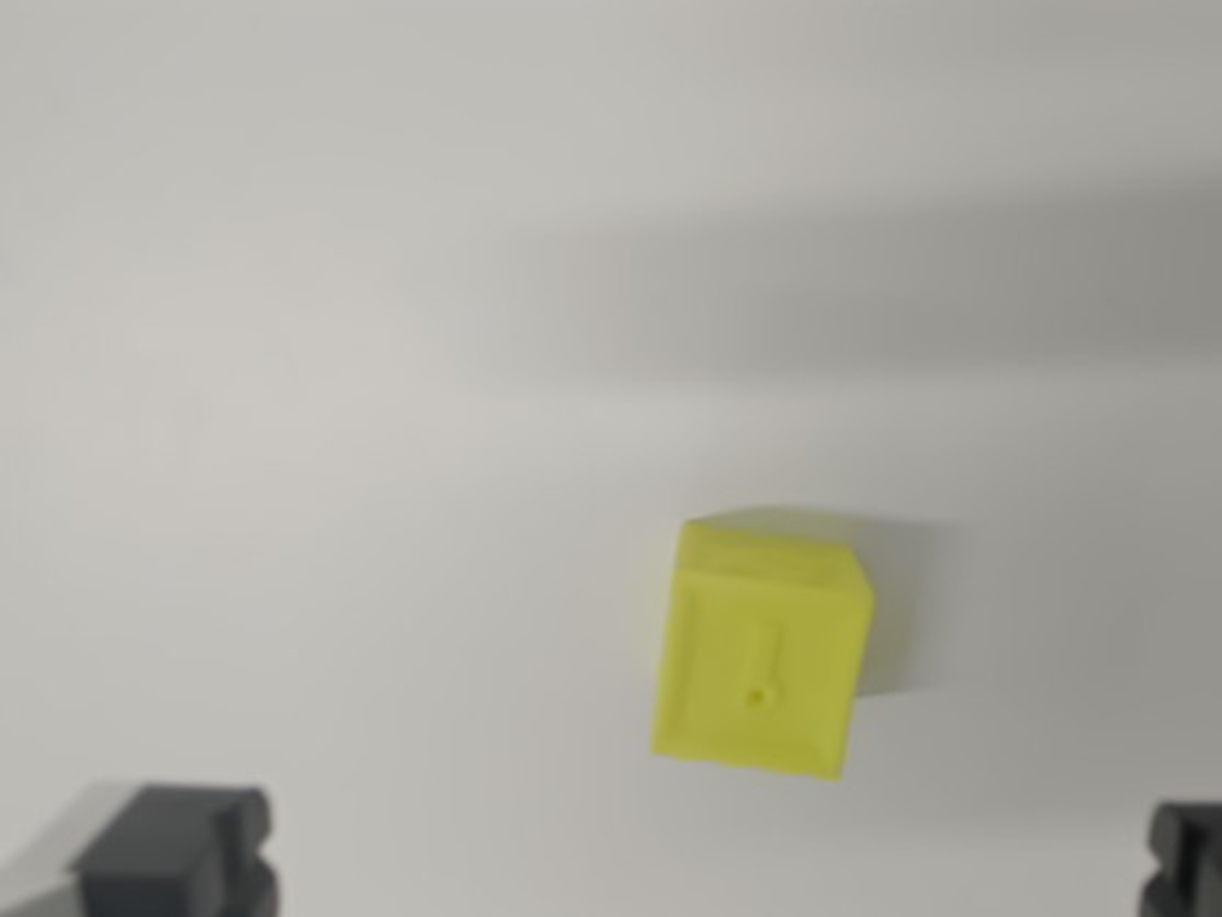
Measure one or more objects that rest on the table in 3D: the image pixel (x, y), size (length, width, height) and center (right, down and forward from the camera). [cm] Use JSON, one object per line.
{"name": "yellow cube", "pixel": [762, 661], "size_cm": [5.7, 5.2, 5.1], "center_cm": [4.2, 5.2, 31.8]}

